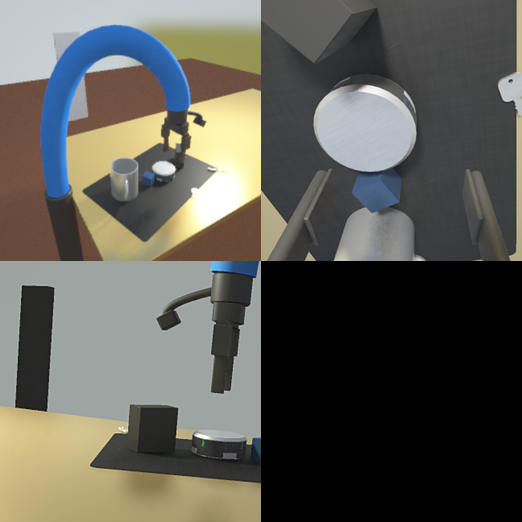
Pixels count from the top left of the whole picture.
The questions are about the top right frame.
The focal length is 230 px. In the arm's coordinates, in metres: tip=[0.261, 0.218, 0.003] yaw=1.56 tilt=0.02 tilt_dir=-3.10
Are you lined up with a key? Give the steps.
Key: at (513, 89)
Where the gripper would land: (406, 126)
Gap right in the picture ≈ 0.095 m
Gap up in the picture ≈ 0.020 m
Picture right, in the arm's axes = (cos(yaw), sin(yaw)) = (cos(1.56), sin(1.56)) = (0.011, 1.000)
Picture up, in the arm's axes = (-sin(yaw), cos(yaw)) = (-1.000, 0.011)
Move = gap right * picture right + gap up * picture up = 0.095 * (0.011, 1.000) + 0.020 * (-1.000, 0.011) = (-0.019, 0.095) m
New position = tip + move = (0.261, 0.218) + (-0.019, 0.095) = (0.242, 0.313) m
Length of the move = sqrt((-0.019)^2 + 0.095^2) = 0.097 m
Lined up (within 0.02 m)? 0.097 >= 0.02, so no
